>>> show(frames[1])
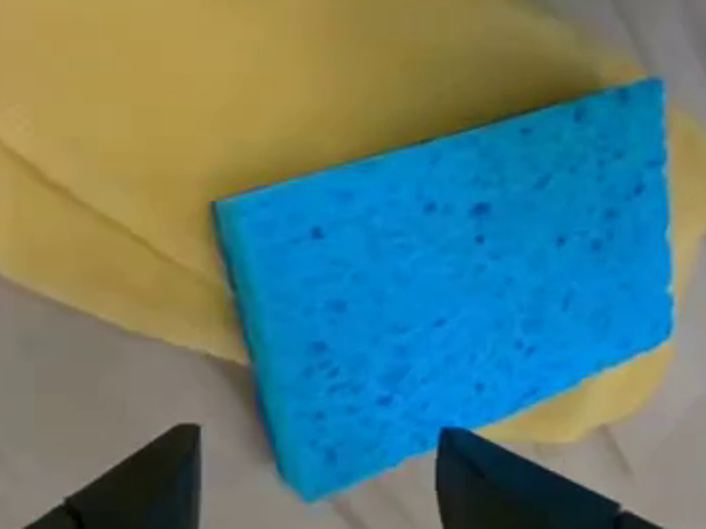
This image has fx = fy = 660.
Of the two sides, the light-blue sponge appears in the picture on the right.
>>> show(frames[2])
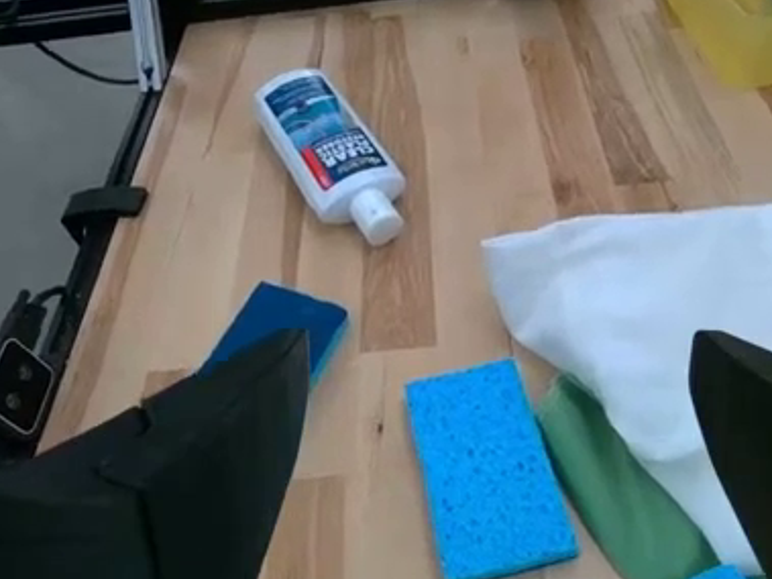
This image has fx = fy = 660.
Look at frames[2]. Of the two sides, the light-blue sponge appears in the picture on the right.
